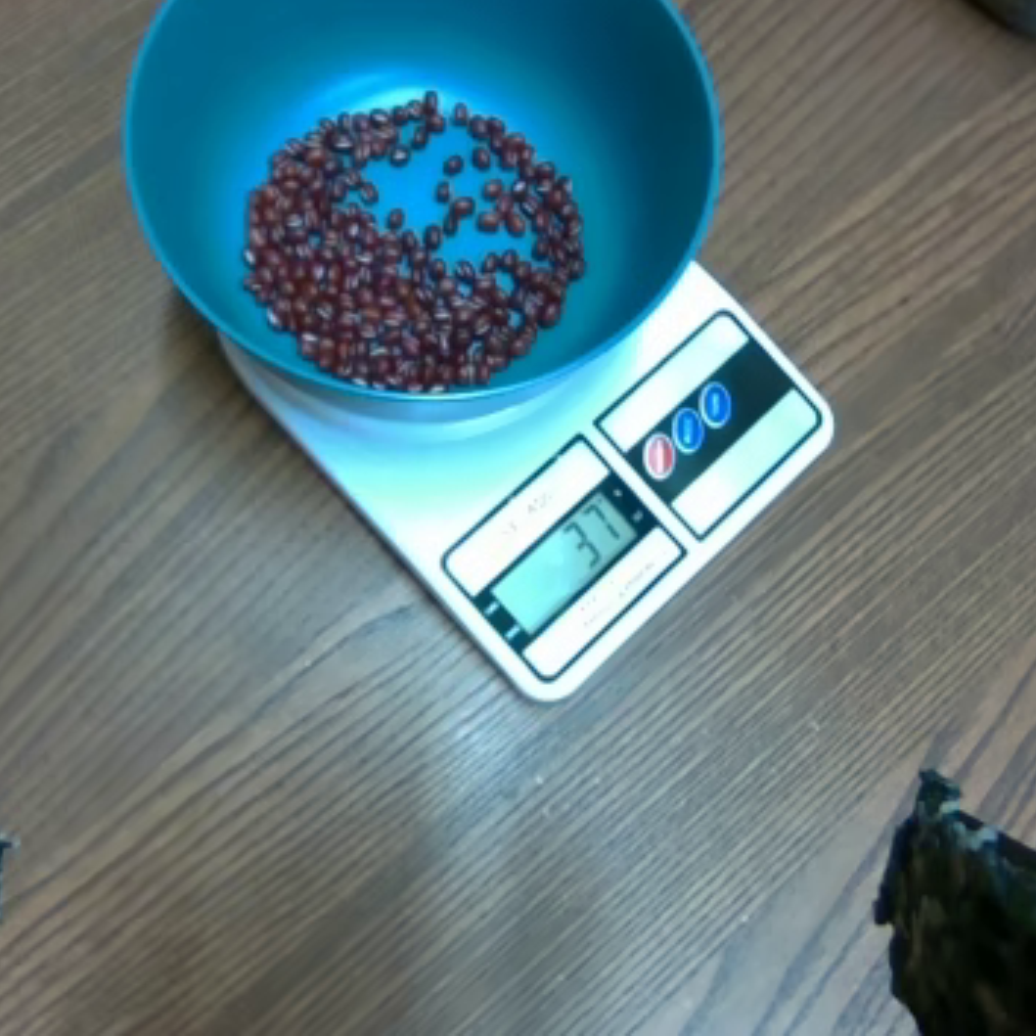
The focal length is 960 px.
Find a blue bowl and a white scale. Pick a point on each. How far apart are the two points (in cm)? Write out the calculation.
Blue bowl: pixel (570, 57), depth ≈ 31.2 cm
White scale: pixel (556, 506), depth ≈ 32.4 cm
Gap in the image plane ≈ 14.7 cm
Depth gap = 32.4 - 31.2 = 1.2 cm
Straight-line distance = sqrt(gap in the image plane^2 + depth gap^2) = sqrt(14.7^2 + 1.2^2) = 14.7 cm
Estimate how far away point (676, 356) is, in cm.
33.8
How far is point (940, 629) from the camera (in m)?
0.34
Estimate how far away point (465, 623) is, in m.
0.31
